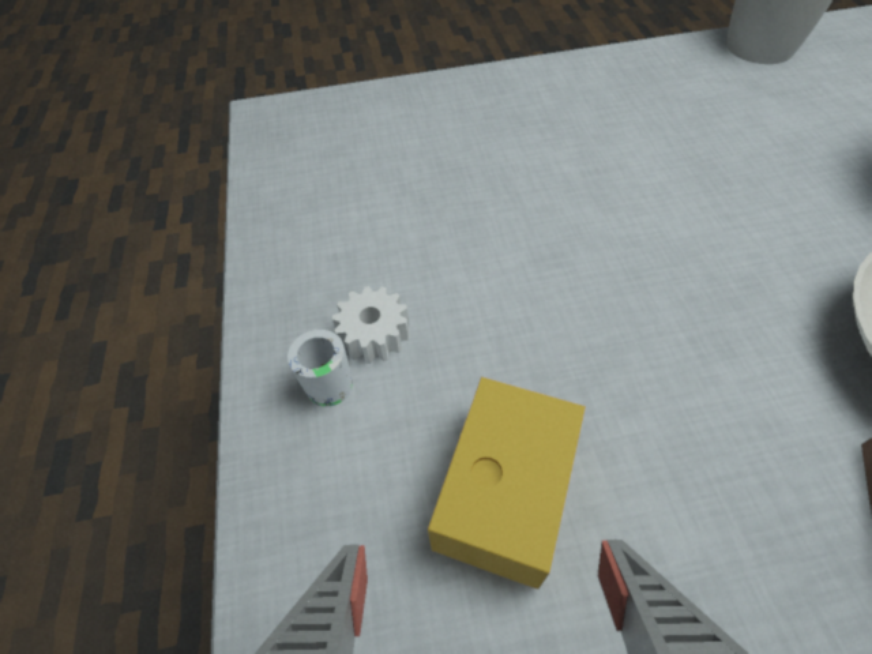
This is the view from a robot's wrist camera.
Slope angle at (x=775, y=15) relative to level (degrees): 85
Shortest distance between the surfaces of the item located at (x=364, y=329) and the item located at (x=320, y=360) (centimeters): 0.7
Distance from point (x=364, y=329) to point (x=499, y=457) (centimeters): 11.7
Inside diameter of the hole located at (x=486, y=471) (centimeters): 1.4
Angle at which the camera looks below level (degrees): 55
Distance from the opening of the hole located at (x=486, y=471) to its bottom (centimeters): 0.4
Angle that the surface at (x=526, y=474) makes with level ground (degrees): 0
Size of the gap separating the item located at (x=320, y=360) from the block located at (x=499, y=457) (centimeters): 7.4
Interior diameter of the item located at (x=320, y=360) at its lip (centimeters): 2.0
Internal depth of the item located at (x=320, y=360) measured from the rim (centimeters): 3.4
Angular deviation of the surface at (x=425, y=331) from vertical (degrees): 90
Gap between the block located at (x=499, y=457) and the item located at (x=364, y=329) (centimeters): 6.2
